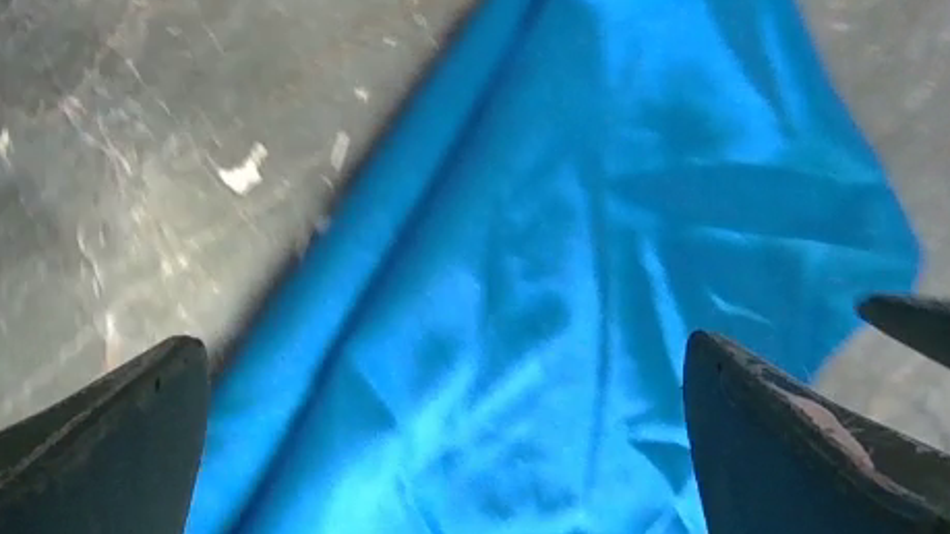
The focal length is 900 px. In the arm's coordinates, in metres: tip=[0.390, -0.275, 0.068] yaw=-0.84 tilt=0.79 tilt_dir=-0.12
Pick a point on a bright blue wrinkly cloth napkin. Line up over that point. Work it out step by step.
Bright blue wrinkly cloth napkin: pixel (617, 193)
Going straight down, the gripper lands at: (275, 246)
Offset right in the image ~ 0.104 m
Offset up in the image ~ -0.010 m (as if seen from straight overhead; perspective puts the point's pixel above the landing spot)
Image right, in the arm's axes = (cos(yaw), sin(yaw)) = (cos(-0.84), sin(-0.84)) = (0.667, -0.745)
Image up, in the arm's axes = (-sin(yaw), cos(yaw)) = (0.745, 0.667)
Move = offset right * image right + offset up * image up = 0.104 * (0.667, -0.745) + (-0.010) * (0.745, 0.667) = (0.062, -0.084) m
Target = tip + move = (0.390, -0.275) + (0.062, -0.084) = (0.452, -0.359) m
Length of the move = sqrt(0.062**2 + (-0.084)**2) = 0.104 m
Lined up already (within 0.02 m)? 0.104 >= 0.02, so no
